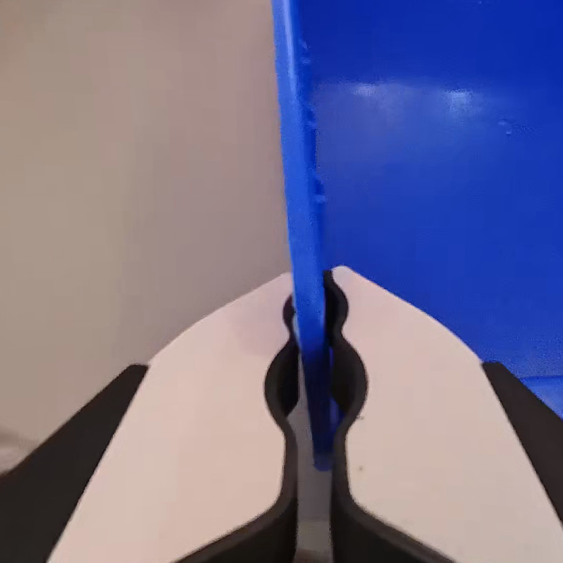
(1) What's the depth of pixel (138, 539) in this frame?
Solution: approx. 0.066 m
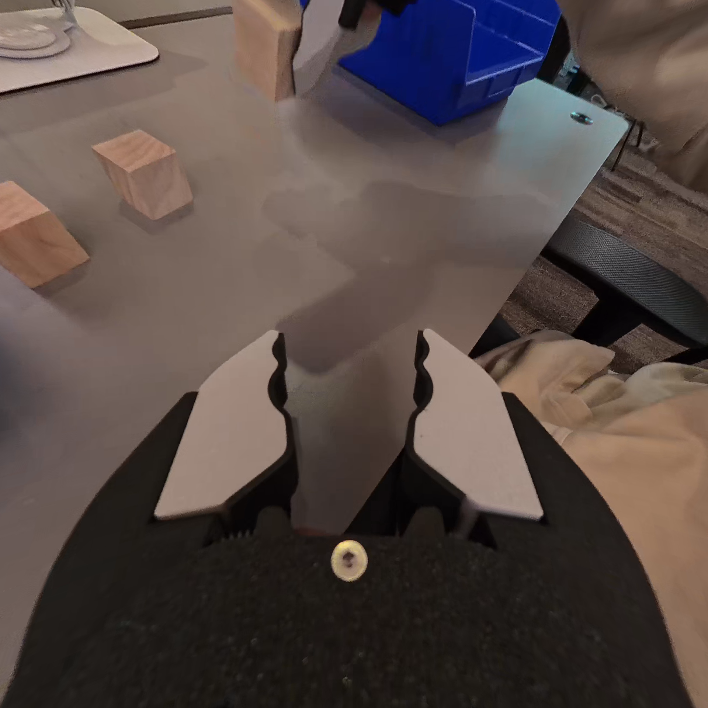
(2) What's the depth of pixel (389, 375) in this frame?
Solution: approx. 0.198 m
